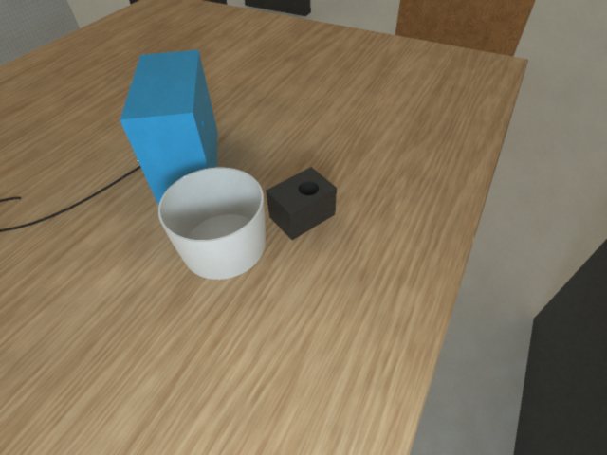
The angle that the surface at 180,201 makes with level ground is 87 degrees.
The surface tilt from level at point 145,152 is 90 degrees.
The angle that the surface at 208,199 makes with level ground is 85 degrees.
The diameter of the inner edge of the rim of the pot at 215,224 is 4 inches.
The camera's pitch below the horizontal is 49 degrees.
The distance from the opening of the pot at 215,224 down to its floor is 3 inches.
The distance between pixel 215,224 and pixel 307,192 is 5 inches.
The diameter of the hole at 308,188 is 1 inch.
